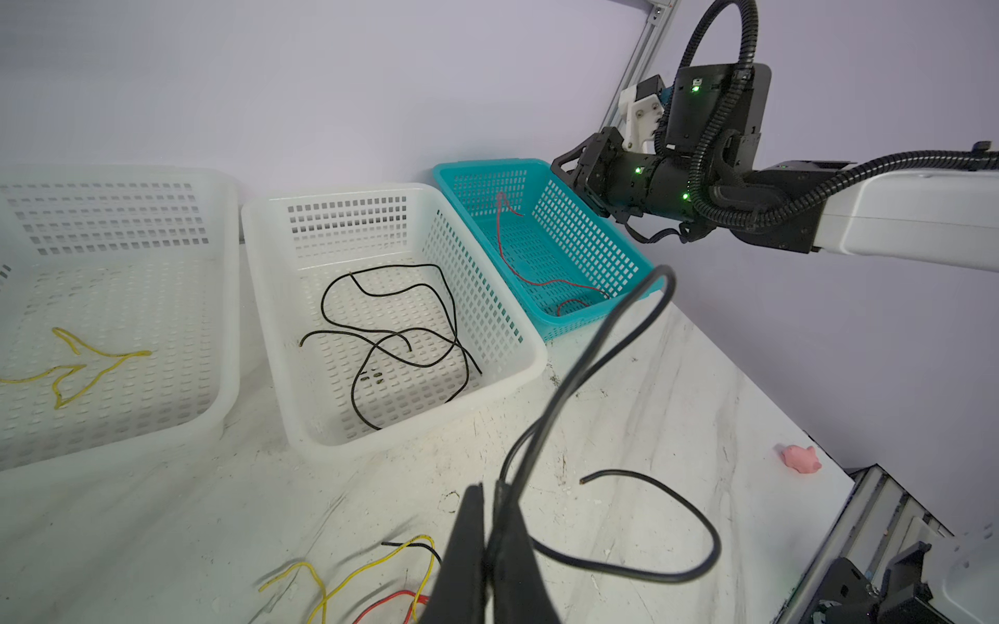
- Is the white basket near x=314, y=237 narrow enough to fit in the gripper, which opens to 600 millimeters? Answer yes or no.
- yes
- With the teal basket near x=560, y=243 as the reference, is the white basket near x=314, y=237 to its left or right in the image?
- left
